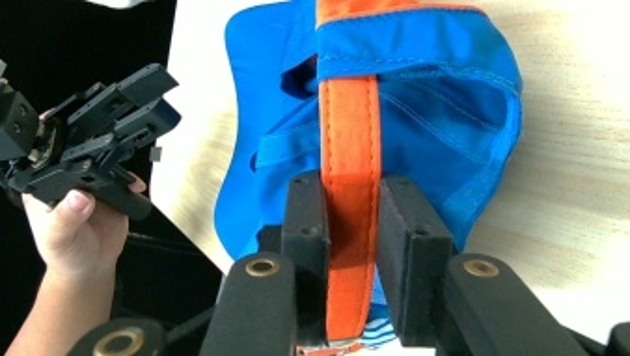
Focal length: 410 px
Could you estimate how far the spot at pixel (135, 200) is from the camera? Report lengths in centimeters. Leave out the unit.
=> 36.0
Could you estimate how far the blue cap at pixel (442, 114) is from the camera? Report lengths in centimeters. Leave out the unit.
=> 13.7
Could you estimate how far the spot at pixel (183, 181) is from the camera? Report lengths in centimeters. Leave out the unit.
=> 44.6
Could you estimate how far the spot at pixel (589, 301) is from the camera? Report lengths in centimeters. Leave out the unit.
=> 12.7
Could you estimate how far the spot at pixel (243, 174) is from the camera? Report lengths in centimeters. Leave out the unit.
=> 28.7
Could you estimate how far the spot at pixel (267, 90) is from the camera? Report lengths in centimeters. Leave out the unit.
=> 28.2
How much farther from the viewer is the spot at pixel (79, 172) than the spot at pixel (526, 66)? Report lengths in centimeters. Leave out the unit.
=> 12.6
